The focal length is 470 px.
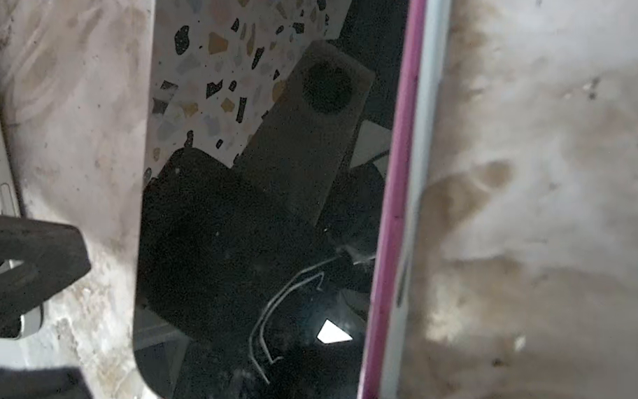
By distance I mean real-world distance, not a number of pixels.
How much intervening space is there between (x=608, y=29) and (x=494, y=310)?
50 millimetres

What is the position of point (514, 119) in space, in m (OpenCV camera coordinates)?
(0.035, -0.014, 0.086)

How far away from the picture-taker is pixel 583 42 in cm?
7.9

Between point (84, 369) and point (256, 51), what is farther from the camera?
point (84, 369)

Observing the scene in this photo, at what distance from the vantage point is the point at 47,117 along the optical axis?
170 mm

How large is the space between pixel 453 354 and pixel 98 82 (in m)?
0.13

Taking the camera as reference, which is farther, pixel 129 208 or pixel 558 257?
pixel 129 208

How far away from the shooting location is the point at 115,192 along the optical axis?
0.504 feet

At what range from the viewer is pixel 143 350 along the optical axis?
132mm

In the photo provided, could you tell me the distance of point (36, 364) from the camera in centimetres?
20.2

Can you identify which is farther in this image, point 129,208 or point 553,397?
point 129,208

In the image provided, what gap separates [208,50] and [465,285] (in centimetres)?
7.8

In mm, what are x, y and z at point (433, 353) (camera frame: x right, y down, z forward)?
(23, 29, 102)

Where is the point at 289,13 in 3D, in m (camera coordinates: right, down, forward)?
(-0.007, -0.040, 0.104)

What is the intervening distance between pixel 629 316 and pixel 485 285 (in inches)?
0.89

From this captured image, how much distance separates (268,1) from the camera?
0.349 feet

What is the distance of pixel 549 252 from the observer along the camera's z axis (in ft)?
0.29

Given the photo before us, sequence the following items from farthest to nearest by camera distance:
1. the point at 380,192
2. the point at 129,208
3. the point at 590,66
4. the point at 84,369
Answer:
1. the point at 84,369
2. the point at 129,208
3. the point at 380,192
4. the point at 590,66

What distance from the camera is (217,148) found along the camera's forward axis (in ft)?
0.38

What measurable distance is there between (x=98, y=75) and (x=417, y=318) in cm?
12.2

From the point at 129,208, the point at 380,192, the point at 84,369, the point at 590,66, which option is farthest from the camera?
the point at 84,369

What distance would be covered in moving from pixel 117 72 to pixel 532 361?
0.13 metres

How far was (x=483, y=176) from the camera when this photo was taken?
91 mm
